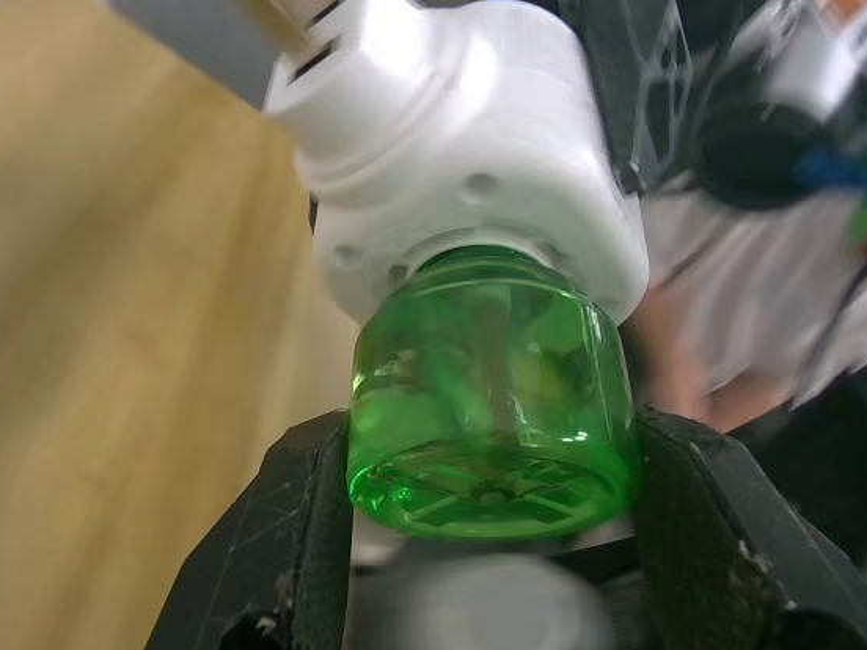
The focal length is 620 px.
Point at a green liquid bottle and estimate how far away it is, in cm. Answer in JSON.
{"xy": [493, 408], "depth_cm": 7.5}
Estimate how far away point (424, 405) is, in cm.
7.7
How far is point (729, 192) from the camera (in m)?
0.26
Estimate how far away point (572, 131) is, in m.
0.09
